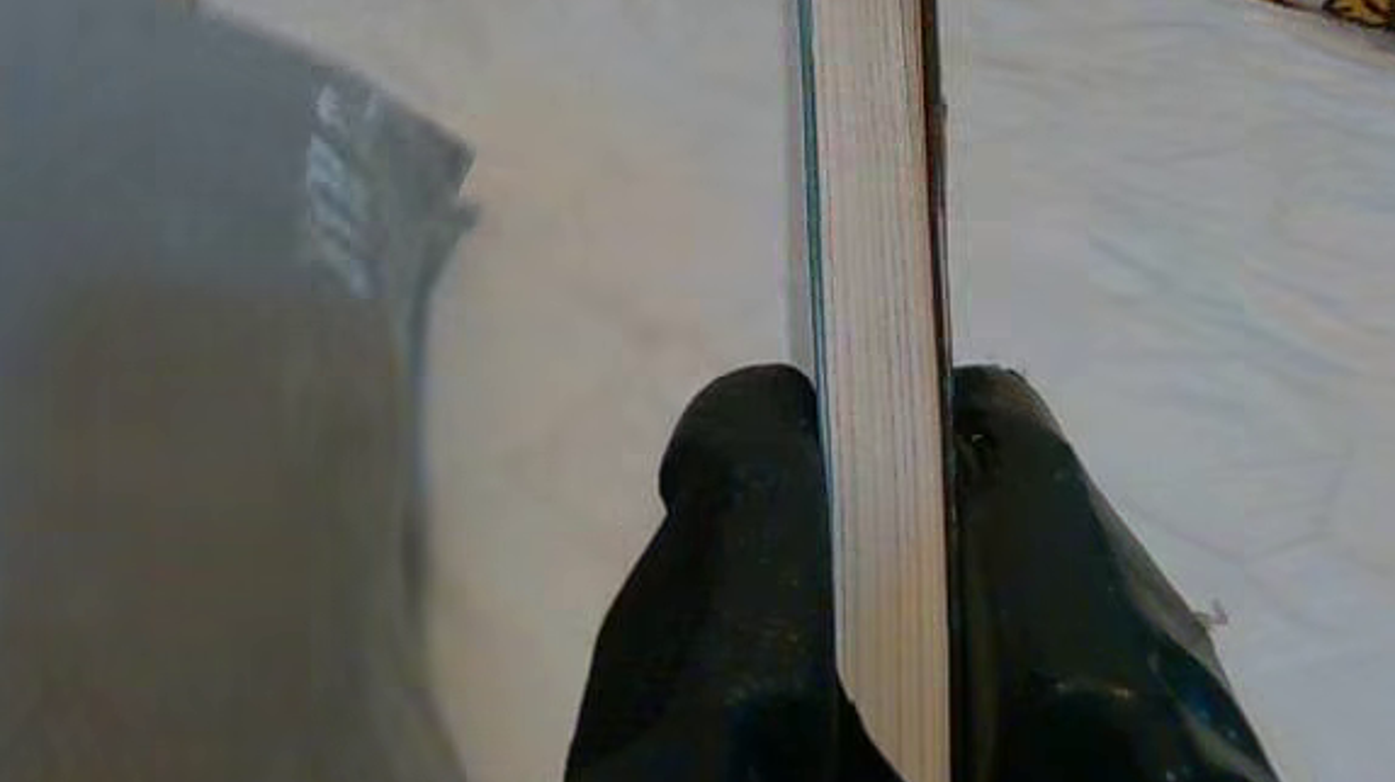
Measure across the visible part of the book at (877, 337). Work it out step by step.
Physical size: about 1.1 cm
Endpoints: (814, 339), (945, 335)
Size in pixels = sqrt((945 - 814)^2 + (339 - 335)^2) = 131 px
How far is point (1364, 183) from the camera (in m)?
0.54
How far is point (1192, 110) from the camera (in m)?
0.59
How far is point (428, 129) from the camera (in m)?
0.39
